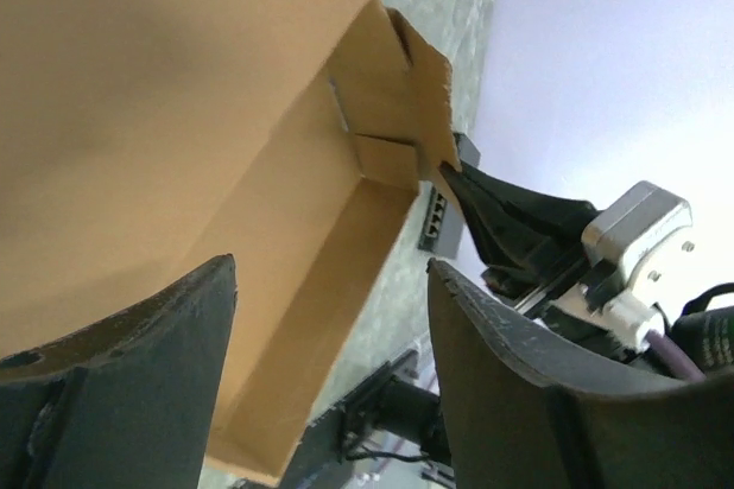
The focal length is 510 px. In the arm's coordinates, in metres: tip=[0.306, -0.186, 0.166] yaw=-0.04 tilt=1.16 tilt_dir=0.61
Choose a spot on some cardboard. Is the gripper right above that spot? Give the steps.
Cardboard: at (87, 97)
Spot straight below the gripper: (117, 216)
Error right in the picture ≈ -0.005 m
Error up in the picture ≈ 0.044 m
Picture right, in the arm's axes = (cos(yaw), sin(yaw)) = (cos(-0.04), sin(-0.04)) = (0.999, -0.040)
Picture up, in the arm's axes = (-sin(yaw), cos(yaw)) = (0.040, 0.999)
Move = error right × picture right + error up × picture up = -0.005 × (0.999, -0.040) + 0.044 × (0.040, 0.999) = (-0.003, 0.044) m
New position = tip + move = (0.306, -0.186) + (-0.003, 0.044) = (0.303, -0.142) m
Length of the move = √((-0.003)² + 0.044²) = 0.044 m
Lined up (within 0.02 m)? 0.044 ≥ 0.02, so no
